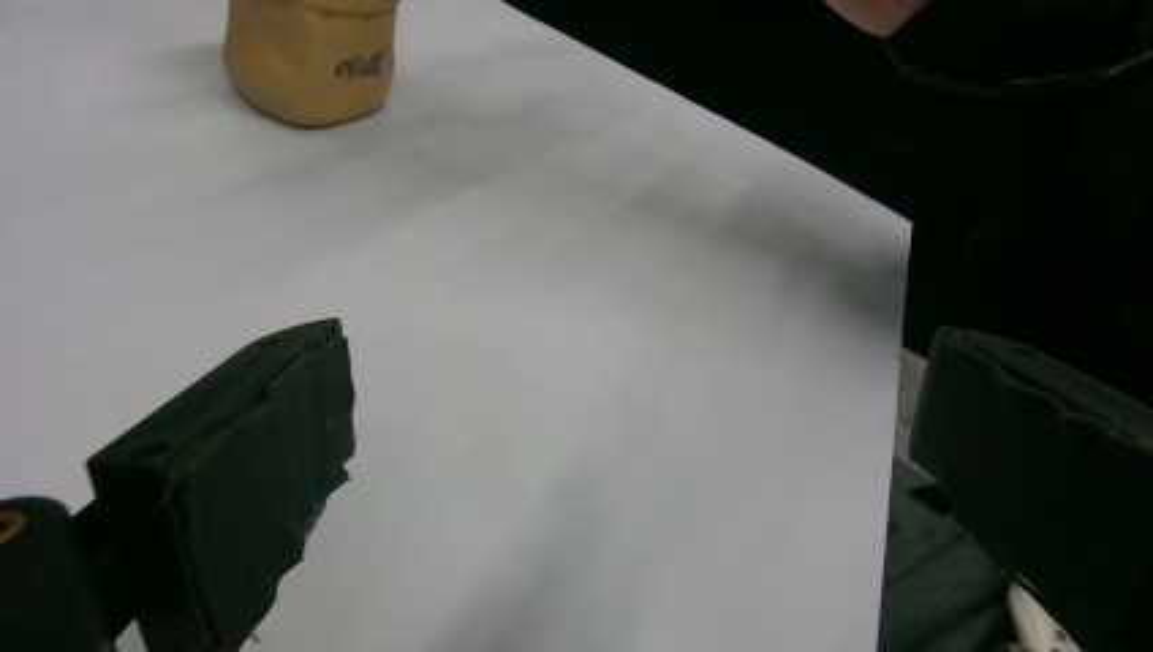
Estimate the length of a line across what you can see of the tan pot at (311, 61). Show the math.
Physical size ~ 8.0 cm
Edge pixels: (227, 63), (392, 63)
Size in the image = 392 - 227 = 165 px
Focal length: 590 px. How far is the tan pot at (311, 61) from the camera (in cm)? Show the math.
Distance from the camera = focal length * physical size / size in the image = 590 * 8.0 / 165 = 28.6 cm
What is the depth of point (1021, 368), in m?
0.07
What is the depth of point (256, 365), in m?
0.08
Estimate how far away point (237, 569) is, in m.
0.06
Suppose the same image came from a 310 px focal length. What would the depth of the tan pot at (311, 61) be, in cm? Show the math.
Distance from the camera = focal length * physical size / size in the image = 310 * 8.0 / 165 = 15.0 cm
